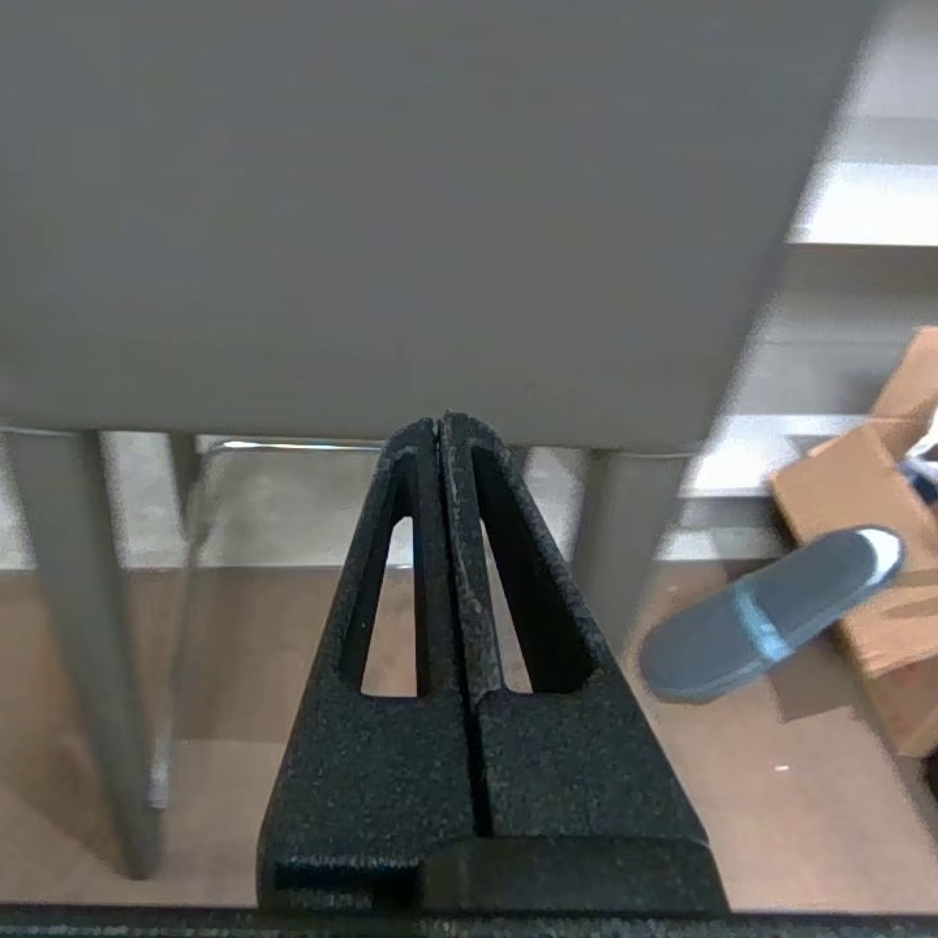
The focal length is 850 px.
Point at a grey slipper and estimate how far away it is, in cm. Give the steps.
Pixel: (719, 642)
Endpoints: (646, 684), (901, 541)
Apparent size = sqrt((901 - 646)^2 + (684 - 541)^2) = 292 px
Real size ≈ 30.0 cm
Depth = focal length * real size / apparent size = 850 * 30.0 / 292 = 87.3 cm
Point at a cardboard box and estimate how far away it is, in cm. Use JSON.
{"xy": [934, 646], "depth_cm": 79.2}
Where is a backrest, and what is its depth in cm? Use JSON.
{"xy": [314, 216], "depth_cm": 32.9}
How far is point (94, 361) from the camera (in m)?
0.370
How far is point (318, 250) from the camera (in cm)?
33.9
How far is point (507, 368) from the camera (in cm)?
38.4
